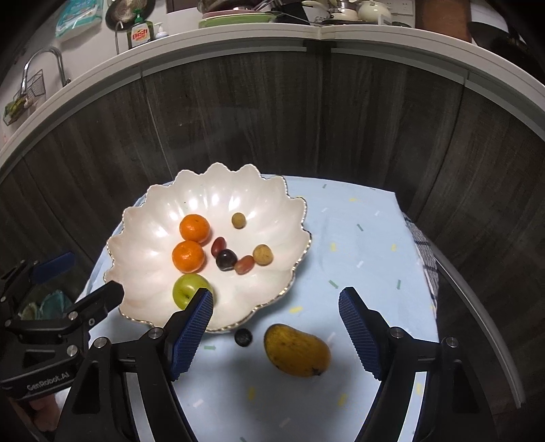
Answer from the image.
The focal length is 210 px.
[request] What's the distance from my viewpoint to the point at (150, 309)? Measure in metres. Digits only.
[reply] 0.211
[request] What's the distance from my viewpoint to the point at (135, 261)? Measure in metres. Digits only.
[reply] 0.259
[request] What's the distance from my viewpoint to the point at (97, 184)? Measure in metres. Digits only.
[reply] 0.380
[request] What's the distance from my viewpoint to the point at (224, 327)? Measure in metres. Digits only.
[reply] 0.163
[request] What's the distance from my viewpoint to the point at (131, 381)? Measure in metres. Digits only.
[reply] 0.168
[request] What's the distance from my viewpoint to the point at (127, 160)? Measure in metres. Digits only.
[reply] 0.390
